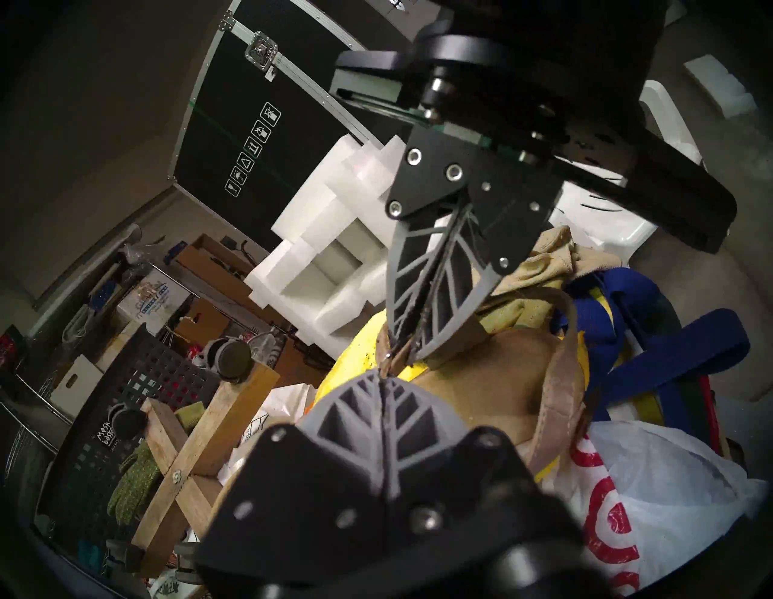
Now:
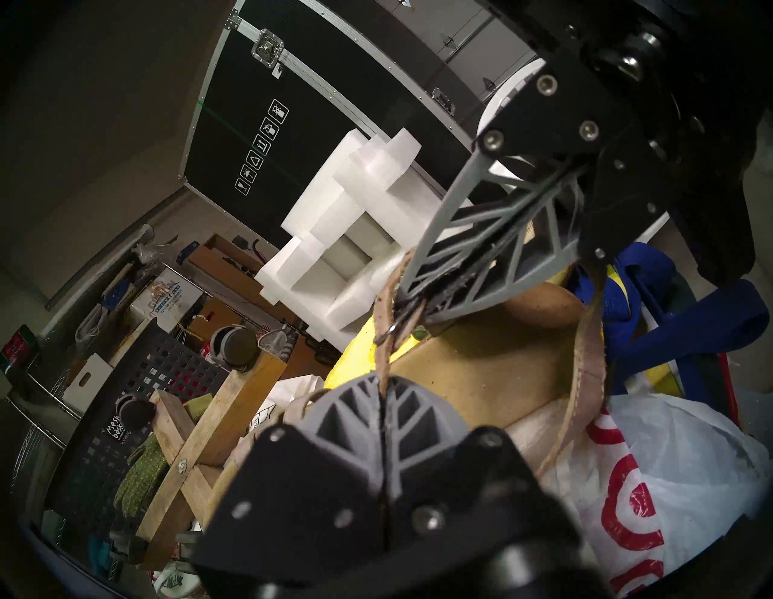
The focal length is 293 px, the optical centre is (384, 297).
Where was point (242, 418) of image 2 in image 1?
[235, 429]
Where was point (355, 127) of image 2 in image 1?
[348, 133]
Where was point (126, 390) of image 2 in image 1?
[116, 396]
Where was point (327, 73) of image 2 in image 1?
[321, 78]
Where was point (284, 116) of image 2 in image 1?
[276, 119]
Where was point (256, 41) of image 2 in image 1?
[250, 43]
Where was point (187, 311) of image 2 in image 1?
[174, 312]
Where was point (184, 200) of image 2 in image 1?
[172, 200]
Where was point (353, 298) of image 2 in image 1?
[343, 303]
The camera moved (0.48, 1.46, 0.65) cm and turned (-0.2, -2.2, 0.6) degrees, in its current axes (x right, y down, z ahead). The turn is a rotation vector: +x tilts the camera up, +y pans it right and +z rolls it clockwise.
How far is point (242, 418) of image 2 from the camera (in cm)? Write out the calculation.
In image 1: (235, 429)
Lens distortion: too large to triangulate
Depth by eye ≈ 32.5 cm
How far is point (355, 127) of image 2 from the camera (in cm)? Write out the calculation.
In image 1: (348, 133)
Lens distortion: small
Corrected for the turn = (348, 133) rotated by (0.2, 2.2, -0.6) degrees = (358, 133)
Shift in y = 133 - 127 = 6 px, too small to triangulate
Depth by eye ≈ 98.7 cm
